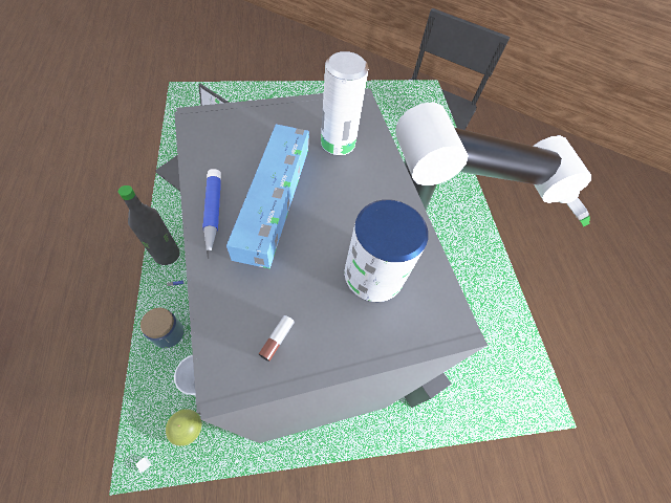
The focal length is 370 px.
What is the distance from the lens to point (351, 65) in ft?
1.463

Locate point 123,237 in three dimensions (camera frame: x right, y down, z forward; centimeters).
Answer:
(-117.9, -7.9, 204.2)

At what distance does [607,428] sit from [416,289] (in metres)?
1.937

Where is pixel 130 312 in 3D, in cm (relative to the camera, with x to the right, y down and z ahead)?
(-102.4, 30.7, 183.8)

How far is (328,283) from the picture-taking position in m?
0.448

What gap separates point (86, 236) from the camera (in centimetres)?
202.7

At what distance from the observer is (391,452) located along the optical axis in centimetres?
89.2

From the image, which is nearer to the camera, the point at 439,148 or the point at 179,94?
the point at 439,148

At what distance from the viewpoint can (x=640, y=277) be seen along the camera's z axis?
2192 mm

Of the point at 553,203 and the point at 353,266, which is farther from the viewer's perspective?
the point at 553,203

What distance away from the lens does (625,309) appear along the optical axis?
81.72 inches

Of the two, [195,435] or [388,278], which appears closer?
[388,278]

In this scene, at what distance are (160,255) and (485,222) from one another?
1037 mm

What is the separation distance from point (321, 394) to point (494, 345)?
30.92 inches

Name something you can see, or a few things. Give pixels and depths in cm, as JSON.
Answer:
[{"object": "can", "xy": [384, 249], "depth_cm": 34.9}, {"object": "bottle", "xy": [150, 228], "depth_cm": 93.0}, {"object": "jar", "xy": [161, 327], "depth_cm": 89.7}]

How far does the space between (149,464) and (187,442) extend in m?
0.101

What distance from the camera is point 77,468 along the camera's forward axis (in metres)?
1.504

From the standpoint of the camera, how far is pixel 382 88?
156.9cm
